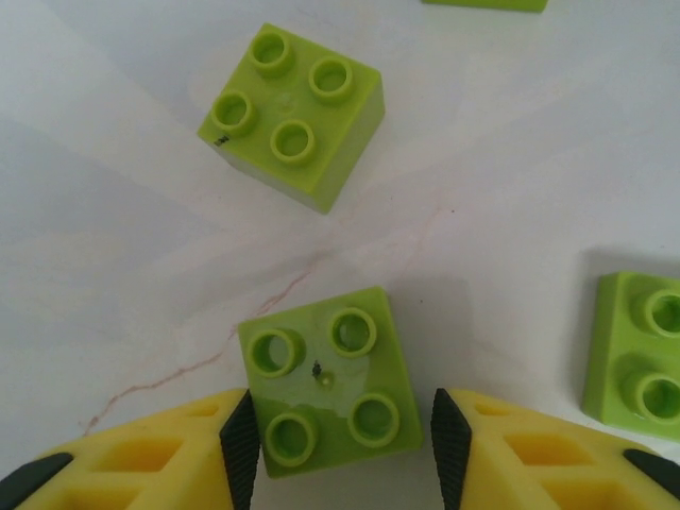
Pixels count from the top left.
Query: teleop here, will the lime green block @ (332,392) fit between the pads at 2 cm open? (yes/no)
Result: no
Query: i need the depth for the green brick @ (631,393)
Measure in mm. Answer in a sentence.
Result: The range from the camera to the green brick @ (631,393) is 80 mm.
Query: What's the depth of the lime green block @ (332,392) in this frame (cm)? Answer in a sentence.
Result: The distance from the camera to the lime green block @ (332,392) is 8.4 cm.
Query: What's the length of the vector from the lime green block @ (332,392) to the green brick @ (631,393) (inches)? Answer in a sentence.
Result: Measured in 3D, the distance from the lime green block @ (332,392) to the green brick @ (631,393) is 2.3 in.
